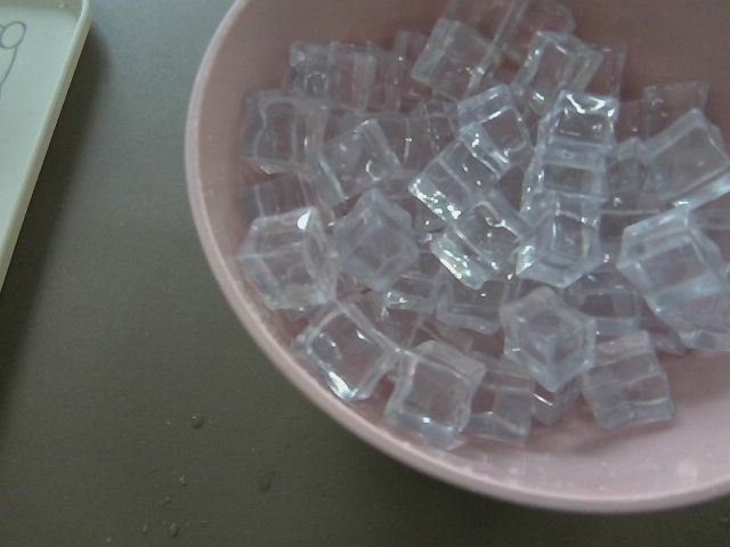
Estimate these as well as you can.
**Question:** Give the 3D distance separating the spot at pixel (252, 301) and the spot at pixel (245, 473). I need it in millimeters. Just the number.
**Answer:** 103

**Question:** Please report the distance between the lens and the spot at pixel (573, 484). I need it in millimeters. Just the number.
**Answer:** 132

**Question:** Tell me the distance from the viewpoint to the spot at pixel (430, 463). I need it in millimeters. Just the number.
**Answer:** 115

**Question:** What is the true 3D distance from the spot at pixel (187, 291) to the spot at pixel (134, 70)? I need it in millimeters. Just the number.
**Answer:** 128

